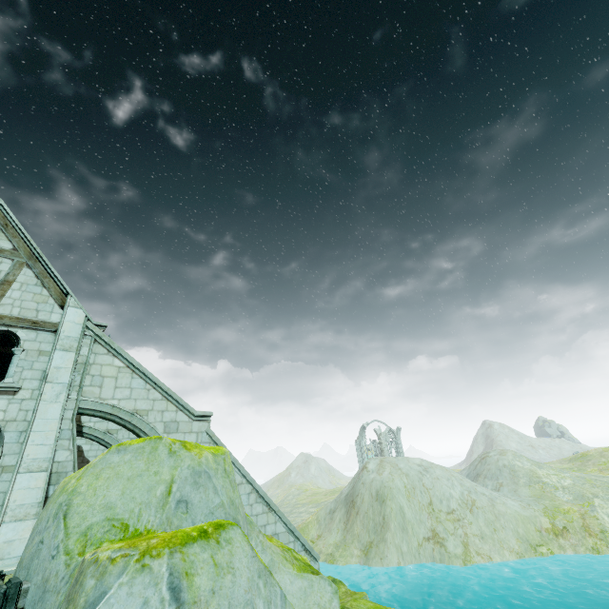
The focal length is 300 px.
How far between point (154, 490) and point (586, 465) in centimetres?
5709

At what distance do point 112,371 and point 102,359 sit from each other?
0.56 metres

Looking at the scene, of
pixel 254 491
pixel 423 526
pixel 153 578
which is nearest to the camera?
pixel 153 578

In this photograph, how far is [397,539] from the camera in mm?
29047

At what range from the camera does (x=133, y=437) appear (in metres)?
14.4

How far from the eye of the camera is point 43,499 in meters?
8.00

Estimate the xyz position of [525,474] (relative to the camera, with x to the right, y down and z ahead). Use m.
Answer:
(25.57, 19.63, 35.19)

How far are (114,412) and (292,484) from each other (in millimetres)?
76278

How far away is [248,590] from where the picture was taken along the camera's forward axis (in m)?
4.09

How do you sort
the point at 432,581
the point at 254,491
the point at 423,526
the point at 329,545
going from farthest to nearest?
the point at 329,545 → the point at 423,526 → the point at 432,581 → the point at 254,491

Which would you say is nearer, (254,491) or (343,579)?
(254,491)

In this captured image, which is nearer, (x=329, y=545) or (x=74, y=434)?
(x=74, y=434)

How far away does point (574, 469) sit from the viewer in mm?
40812

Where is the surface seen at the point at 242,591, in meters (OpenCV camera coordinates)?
(-0.82, 3.78, 4.01)

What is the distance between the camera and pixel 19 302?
32.7ft

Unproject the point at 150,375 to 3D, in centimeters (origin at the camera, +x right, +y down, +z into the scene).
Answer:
(-573, 264, 1135)

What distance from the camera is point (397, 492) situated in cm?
3183

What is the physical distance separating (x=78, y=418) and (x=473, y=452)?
9152 cm

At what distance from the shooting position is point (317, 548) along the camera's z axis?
33062 mm

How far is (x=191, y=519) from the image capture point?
5105 millimetres

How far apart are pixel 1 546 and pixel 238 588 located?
23.7 feet

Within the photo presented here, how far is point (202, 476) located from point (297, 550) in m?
9.48

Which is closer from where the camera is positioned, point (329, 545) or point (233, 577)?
point (233, 577)
